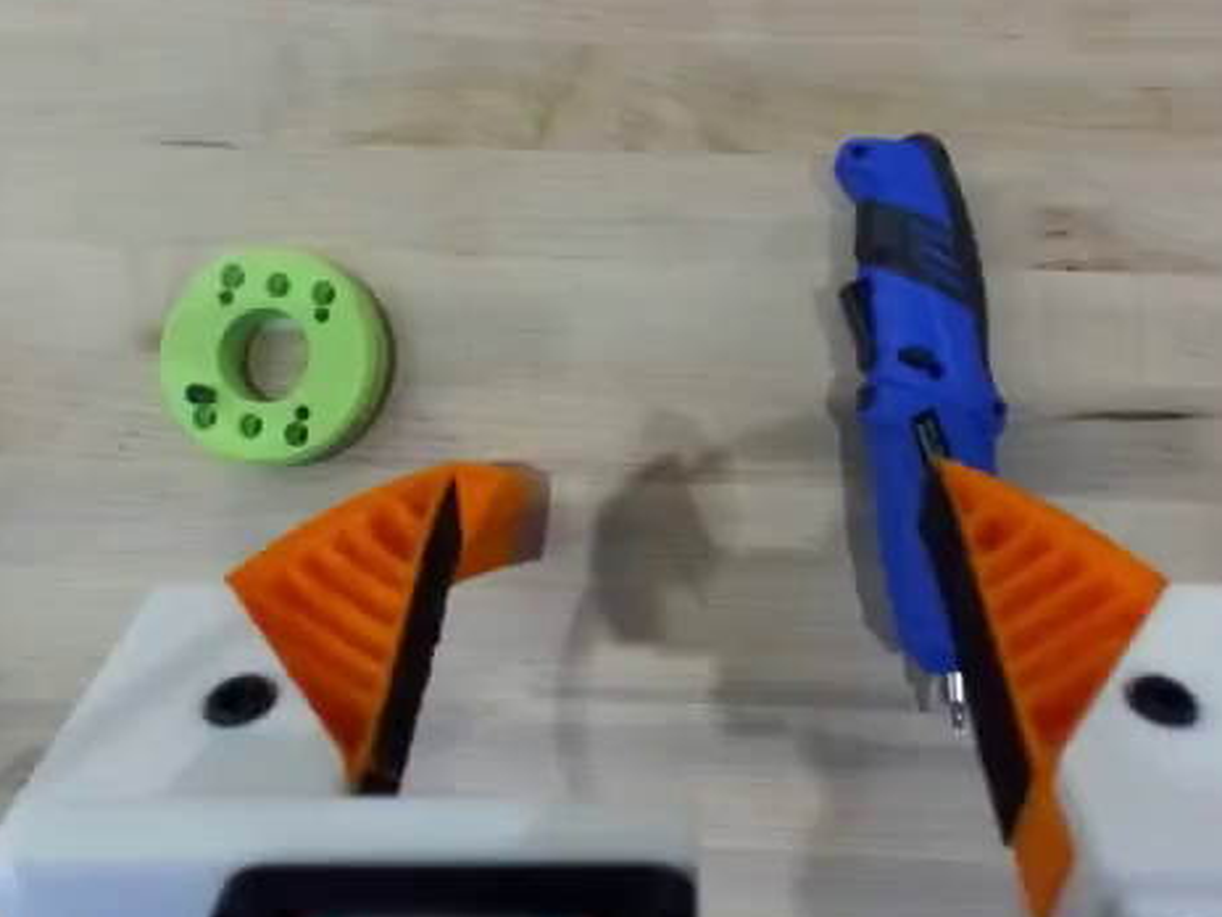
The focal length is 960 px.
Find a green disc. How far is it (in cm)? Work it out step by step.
Pixel: (264, 285)
Edges: (161, 355), (393, 355)
Span in pixels = 393 - 161 = 232 px
True span ≈ 9.1 cm
Depth = focal length · true span / span in pixels = 960 · 9.1 / 232 = 37.7 cm
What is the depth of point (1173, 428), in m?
0.384
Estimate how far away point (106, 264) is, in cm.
41.2
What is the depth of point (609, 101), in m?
0.404
